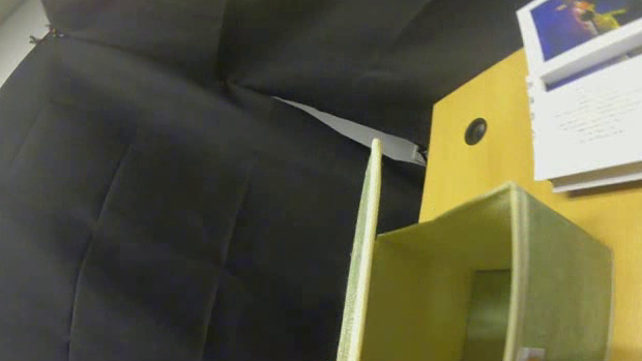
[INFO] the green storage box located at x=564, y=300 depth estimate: 7.2 inches.
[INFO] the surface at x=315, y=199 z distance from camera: 37.6 inches.
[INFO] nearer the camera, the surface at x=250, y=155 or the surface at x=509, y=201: The surface at x=509, y=201.
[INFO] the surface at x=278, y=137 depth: 38.5 inches.
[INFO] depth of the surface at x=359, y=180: 40.0 inches.
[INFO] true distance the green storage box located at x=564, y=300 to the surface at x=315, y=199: 31.3 inches.
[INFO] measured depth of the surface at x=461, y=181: 22.3 inches.
